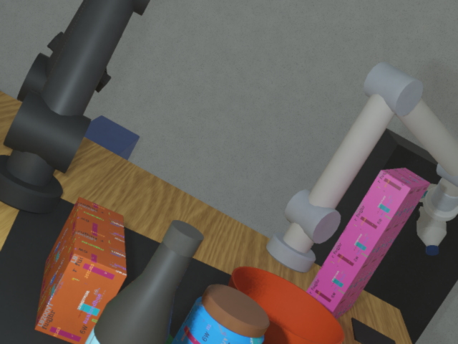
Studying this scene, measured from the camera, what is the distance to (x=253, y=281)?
3.612 feet

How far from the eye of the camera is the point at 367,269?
126.3 centimetres

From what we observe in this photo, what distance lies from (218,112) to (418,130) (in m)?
2.92

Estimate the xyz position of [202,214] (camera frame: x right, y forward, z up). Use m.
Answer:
(-0.052, 1.452, -0.084)

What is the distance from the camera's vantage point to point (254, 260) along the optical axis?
136.1cm

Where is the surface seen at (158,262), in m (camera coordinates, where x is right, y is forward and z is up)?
(-0.058, 0.602, -0.074)

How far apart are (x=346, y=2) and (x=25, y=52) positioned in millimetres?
2011

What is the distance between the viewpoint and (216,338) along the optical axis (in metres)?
0.75

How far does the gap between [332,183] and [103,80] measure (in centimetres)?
47.8

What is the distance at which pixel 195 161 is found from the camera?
4390 mm

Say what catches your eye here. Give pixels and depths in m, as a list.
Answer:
- jar (223, 319): 0.748 m

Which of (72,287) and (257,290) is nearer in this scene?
(72,287)

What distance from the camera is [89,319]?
2.623 feet

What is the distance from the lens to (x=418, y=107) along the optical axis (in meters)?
1.40

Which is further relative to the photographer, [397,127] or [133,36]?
[133,36]

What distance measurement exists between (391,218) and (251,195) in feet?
10.39

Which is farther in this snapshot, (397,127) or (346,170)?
(397,127)

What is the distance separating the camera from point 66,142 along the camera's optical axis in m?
1.03
